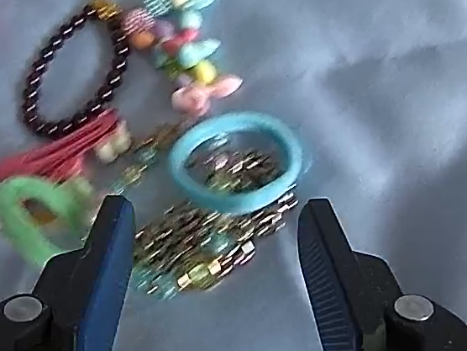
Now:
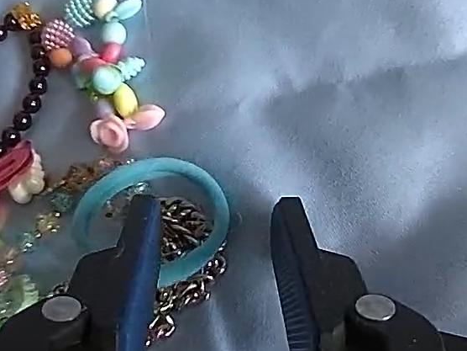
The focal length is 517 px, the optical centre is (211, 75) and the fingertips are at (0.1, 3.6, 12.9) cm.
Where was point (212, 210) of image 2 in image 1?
[285, 156]
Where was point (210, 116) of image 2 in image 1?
[279, 84]
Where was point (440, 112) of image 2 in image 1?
out of view
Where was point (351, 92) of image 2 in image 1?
[395, 64]
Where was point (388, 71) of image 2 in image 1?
[424, 48]
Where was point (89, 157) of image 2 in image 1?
[172, 120]
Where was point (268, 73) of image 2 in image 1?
[326, 50]
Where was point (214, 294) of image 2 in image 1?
[287, 223]
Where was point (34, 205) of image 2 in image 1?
[121, 161]
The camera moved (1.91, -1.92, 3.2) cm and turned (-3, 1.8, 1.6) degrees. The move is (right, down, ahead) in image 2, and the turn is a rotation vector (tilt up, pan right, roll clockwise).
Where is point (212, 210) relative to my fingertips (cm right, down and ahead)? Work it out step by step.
Same point in image 1: (285, 156)
Lens distortion: small
With the camera's turn undone = (285, 156) rotated by (3, -1.8, -1.6) degrees = (270, 126)
Shift in y = 126 - 210 = -84 px
Pixels from centre = 126 - 75 = 51 px
Depth = (focal length × move down - pixels from centre × move ahead) / shift = (517 × (-1.92) - 51 × 3.2) / (-84) = (-992.64 - 163.2) / (-84) = -1155.84 / (-84) = 13.8 cm
Right of the camera = (x - centre x) × depth / focal length = (212 - 211) × 13.8 / 517 = 0.0 cm
Down from the camera = (y - centre y) × depth / focal length = (210 - 75) × 13.8 / 517 = 3.6 cm
From the fingertips = (right, down, depth) - fingertips = (0.0, 3.6, 13.8) - (0.1, 3.6, 12.9) = (-0.1, 0.0, 0.9) cm
Would closing now pinch that exact spot? maybe
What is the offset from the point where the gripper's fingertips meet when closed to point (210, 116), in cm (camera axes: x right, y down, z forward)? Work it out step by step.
Same point in image 1: (279, 84)
Lens distortion: small
With the camera's turn undone = (279, 84) rotated by (3, -1.8, -1.6) degrees = (262, 55)
Shift in y = 55 - 116 = -61 px
Pixels from centre = 55 - 75 = -20 px
Depth = (focal length × move down - pixels from centre × move ahead) / shift = (517 × (-1.92) - (-20) × 3.2) / (-61) = (-992.64 - (-64)) / (-61) = -928.64 / (-61) = 15.2 cm
Right of the camera = (x - centre x) × depth / focal length = (210 - 211) × 15.2 / 517 = 0.0 cm
Down from the camera = (y - centre y) × depth / focal length = (116 - 75) × 15.2 / 517 = 1.2 cm
From the fingertips = (right, down, depth) - fingertips = (0.0, 1.2, 15.2) - (0.1, 3.6, 12.9) = (-0.1, -2.4, 2.3) cm
Would closing now pinch that exact spot? no
